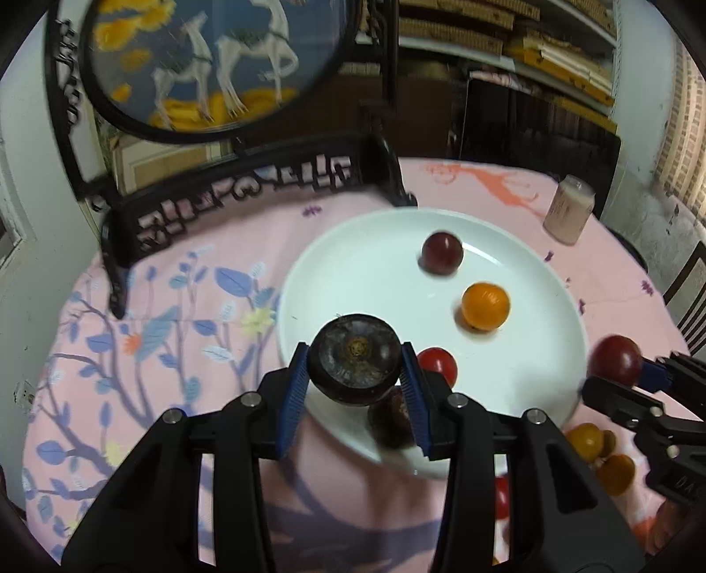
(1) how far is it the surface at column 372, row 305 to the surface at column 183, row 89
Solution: 28.0 cm
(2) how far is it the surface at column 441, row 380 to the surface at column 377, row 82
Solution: 102.9 cm
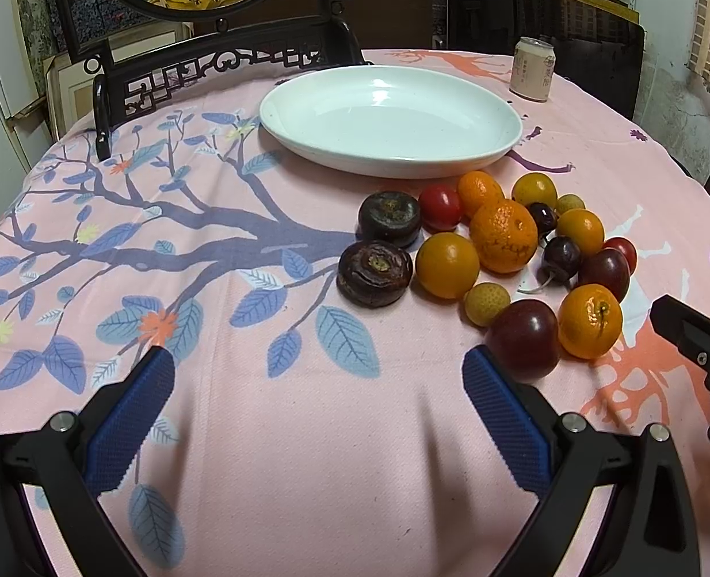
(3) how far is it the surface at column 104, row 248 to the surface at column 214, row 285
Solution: 11.3 cm
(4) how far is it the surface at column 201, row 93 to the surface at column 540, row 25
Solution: 228.2 cm
